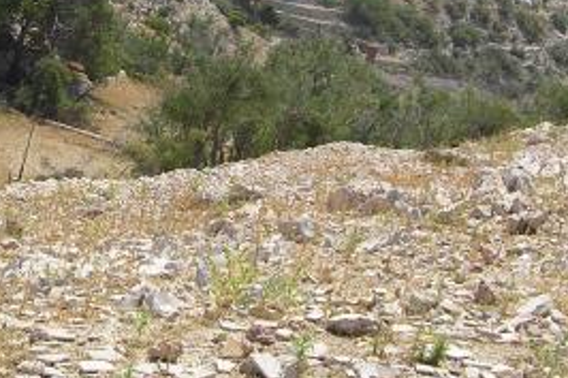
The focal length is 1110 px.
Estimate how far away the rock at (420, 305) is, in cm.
1075.0
